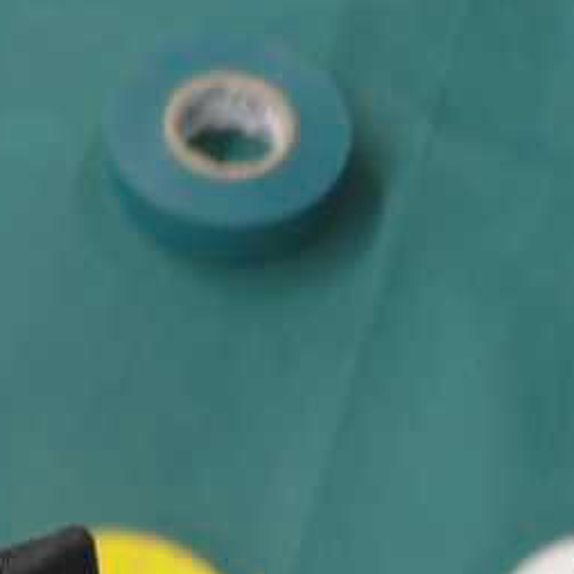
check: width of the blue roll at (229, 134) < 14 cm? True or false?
True
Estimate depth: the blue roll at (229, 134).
The photo places the blue roll at (229, 134) at a depth of 43.5 cm.
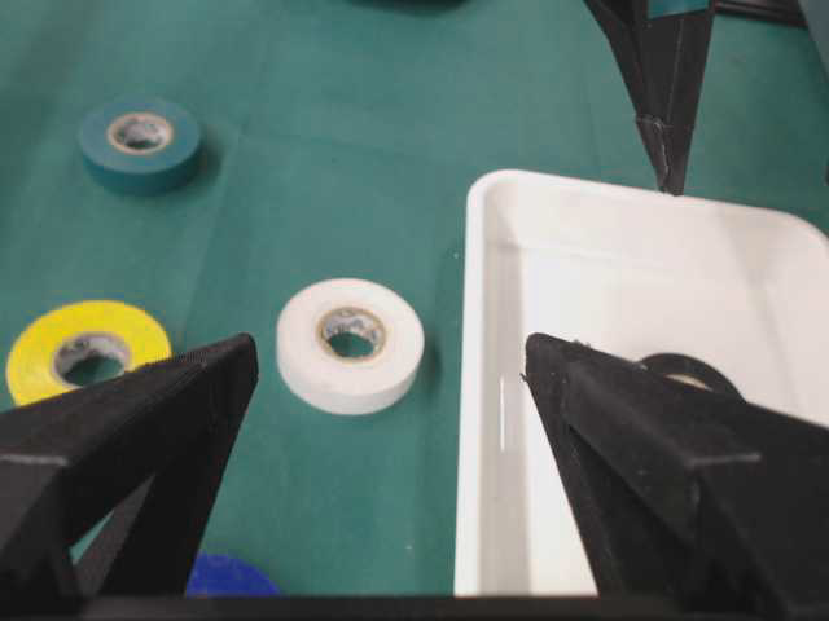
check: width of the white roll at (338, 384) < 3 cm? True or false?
False
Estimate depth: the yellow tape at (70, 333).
The photo places the yellow tape at (70, 333) at a depth of 41.0 cm.
